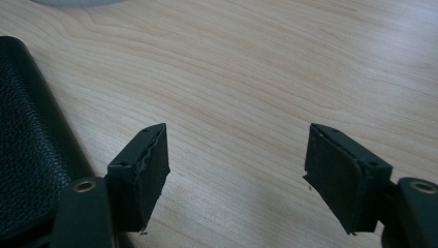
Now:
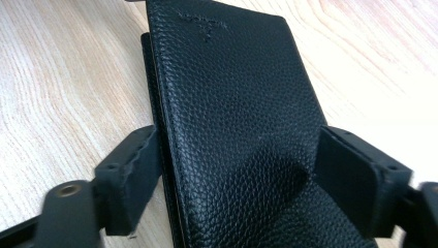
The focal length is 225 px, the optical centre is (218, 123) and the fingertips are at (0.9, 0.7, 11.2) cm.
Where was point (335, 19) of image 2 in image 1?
[107, 24]
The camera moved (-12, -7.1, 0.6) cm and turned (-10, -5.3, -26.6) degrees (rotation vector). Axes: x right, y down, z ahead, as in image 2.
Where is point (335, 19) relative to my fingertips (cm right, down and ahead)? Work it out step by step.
Match in image 1: (107, 24)
Lens distortion: small
Corrected for the turn = (107, 24) rotated by (10, 5.3, 26.6) degrees = (189, -62)
Shift in x = 189 - 335 = -146 px
Pixels from centre = 189 - 218 = -29 px
Depth = (focal length * move right - pixels from centre * move ahead) / shift = (225 * (-12) - (-29) * 0.6) / (-146) = (-2700 - (-17.4)) / (-146) = -2682.6 / (-146) = 18.4 cm
Right of the camera = (x - centre x) * depth / focal length = (335 - 218) * 18.4 / 225 = 9.6 cm
Down from the camera = (y - centre y) * depth / focal length = (19 - 123) * 18.4 / 225 = -8.5 cm
Offset = (right, down, depth) - fingertips = (9.6, -8.5, 18.4) - (0.9, 0.7, 11.2) = (8.7, -9.2, 7.2) cm
Between the fingers? no
